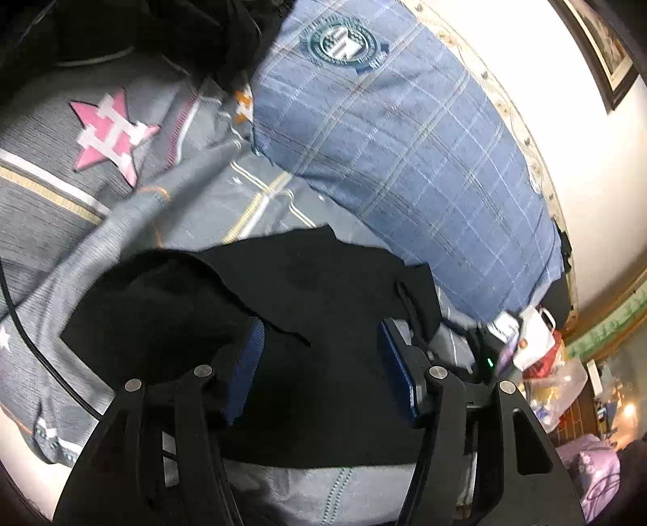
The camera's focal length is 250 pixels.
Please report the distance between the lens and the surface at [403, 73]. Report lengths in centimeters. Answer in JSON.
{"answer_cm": 36.2}
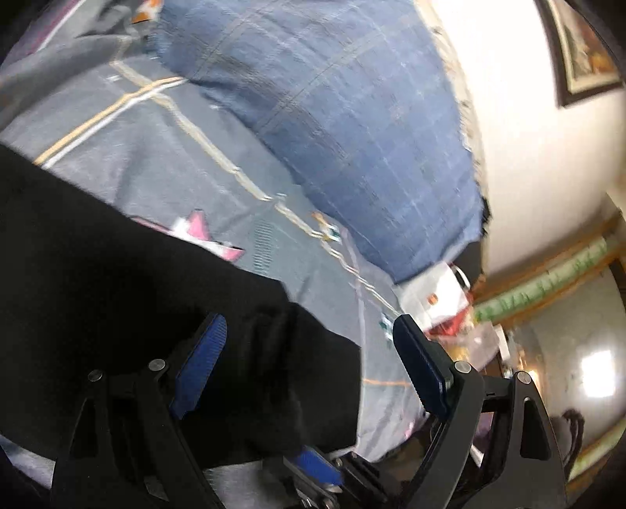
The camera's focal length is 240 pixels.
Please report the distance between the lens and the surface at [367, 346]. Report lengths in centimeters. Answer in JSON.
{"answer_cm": 37.2}
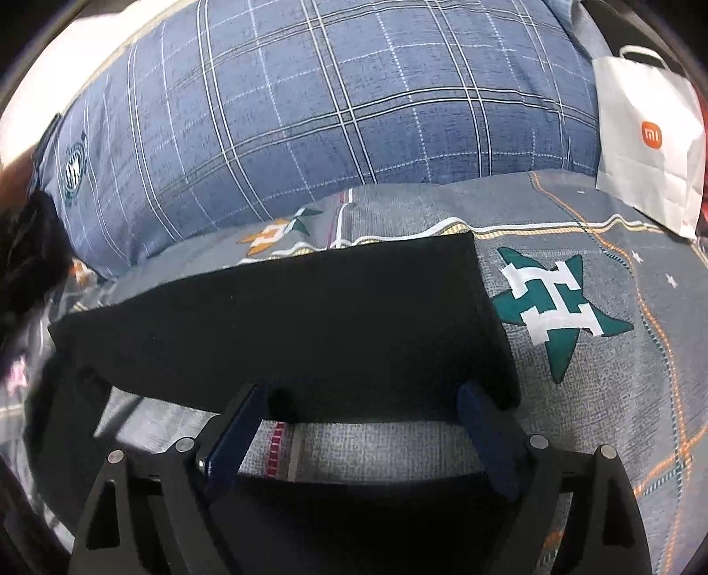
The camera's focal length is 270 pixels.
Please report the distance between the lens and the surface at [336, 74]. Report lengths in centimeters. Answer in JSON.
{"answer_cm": 23.3}
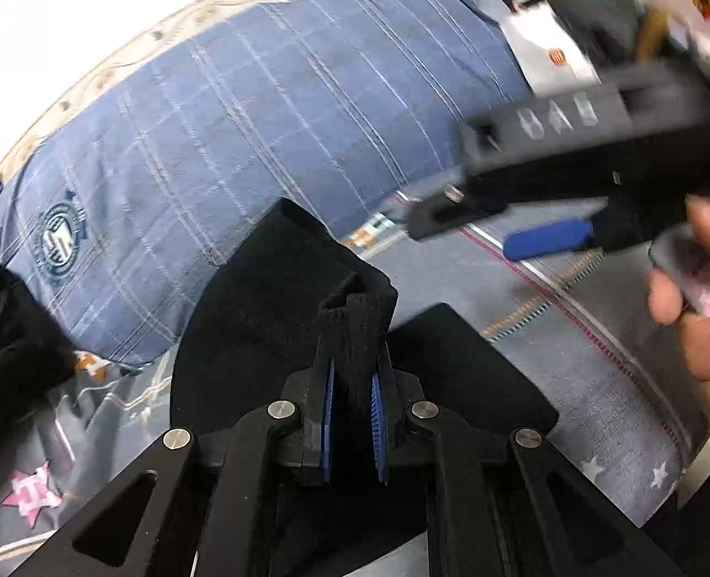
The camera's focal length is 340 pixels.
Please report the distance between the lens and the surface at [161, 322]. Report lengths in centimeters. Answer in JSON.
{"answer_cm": 48.4}
